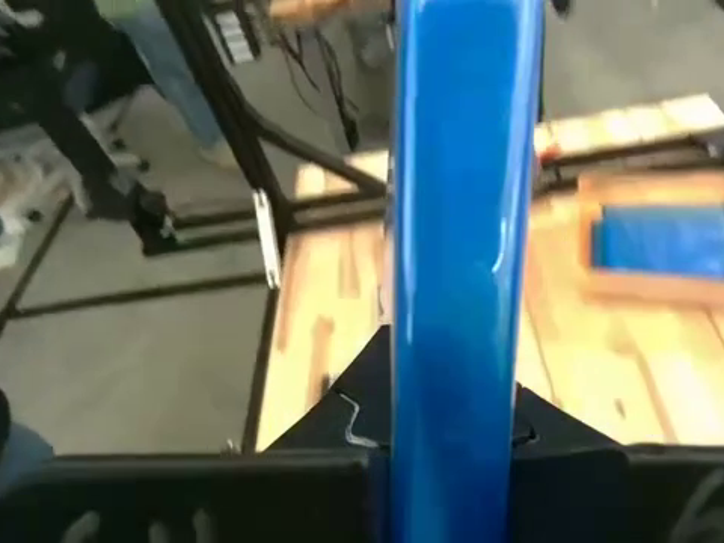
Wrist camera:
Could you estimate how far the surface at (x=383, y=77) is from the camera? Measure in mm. 2452mm
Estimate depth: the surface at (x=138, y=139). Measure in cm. 291.2cm
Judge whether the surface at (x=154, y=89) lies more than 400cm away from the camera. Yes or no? no
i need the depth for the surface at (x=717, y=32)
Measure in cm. 229.6cm
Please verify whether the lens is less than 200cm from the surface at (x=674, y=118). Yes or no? yes
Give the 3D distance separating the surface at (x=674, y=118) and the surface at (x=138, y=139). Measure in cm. 284.1cm
